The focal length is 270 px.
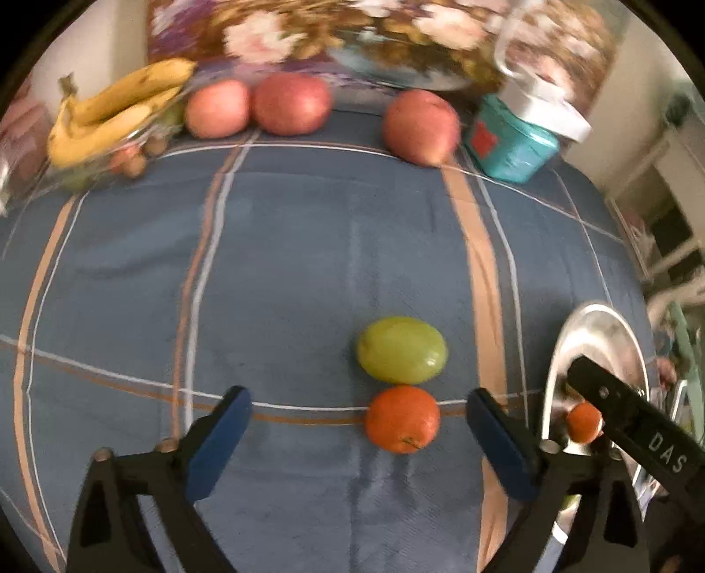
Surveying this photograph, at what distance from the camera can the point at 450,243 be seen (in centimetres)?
20.1

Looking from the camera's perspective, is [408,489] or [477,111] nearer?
[408,489]

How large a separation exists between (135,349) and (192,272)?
0.226ft

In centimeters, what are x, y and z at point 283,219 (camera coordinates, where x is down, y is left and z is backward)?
(-6.5, 5.3, -18.6)

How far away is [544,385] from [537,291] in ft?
0.275

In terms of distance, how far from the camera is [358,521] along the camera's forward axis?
0.127 m

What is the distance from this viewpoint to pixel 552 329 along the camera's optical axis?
0.646ft

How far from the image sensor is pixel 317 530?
4.75 inches

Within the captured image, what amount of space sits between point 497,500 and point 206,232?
29.2 centimetres

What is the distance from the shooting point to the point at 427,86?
22.7 centimetres

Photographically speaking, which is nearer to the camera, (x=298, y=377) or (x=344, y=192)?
(x=298, y=377)

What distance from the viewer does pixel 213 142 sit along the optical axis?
20.8 cm

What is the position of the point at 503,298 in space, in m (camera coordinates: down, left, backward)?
(-0.008, -0.118, -0.194)

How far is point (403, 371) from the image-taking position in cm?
13.8

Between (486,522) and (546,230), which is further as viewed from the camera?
(546,230)

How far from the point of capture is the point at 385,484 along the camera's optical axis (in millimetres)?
138

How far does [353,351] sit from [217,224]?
0.136m

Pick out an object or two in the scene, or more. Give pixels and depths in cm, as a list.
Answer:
- orange [402,418]: 12.5 cm
- green fruit [402,348]: 13.7 cm
